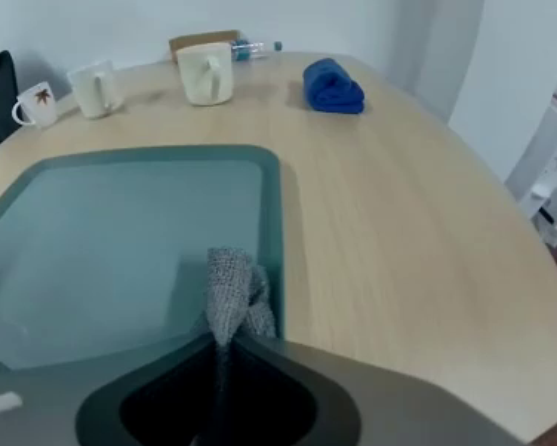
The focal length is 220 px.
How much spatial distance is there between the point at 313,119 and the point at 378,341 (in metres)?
0.283

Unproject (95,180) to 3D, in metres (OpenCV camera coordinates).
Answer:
(-0.201, -0.050, 0.192)

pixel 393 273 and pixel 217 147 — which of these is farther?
pixel 217 147

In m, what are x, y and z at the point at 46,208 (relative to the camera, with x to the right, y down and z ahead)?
(-0.247, -0.017, 0.159)

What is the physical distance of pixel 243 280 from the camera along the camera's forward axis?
0.374ft

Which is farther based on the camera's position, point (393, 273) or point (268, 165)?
point (268, 165)

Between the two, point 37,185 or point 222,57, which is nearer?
point 37,185

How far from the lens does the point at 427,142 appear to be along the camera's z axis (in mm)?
292

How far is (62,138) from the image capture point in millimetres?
268

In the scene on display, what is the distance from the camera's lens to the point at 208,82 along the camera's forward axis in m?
0.296

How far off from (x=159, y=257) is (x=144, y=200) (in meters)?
0.068

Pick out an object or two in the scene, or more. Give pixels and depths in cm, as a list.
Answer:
- grey cloth (234,289): 10.9 cm

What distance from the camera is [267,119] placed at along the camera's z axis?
29.7 cm

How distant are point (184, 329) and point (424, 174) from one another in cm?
27.8

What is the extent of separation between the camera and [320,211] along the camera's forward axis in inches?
7.35

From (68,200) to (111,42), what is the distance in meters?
0.904

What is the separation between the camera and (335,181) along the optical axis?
21.4 centimetres

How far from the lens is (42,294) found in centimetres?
10.5
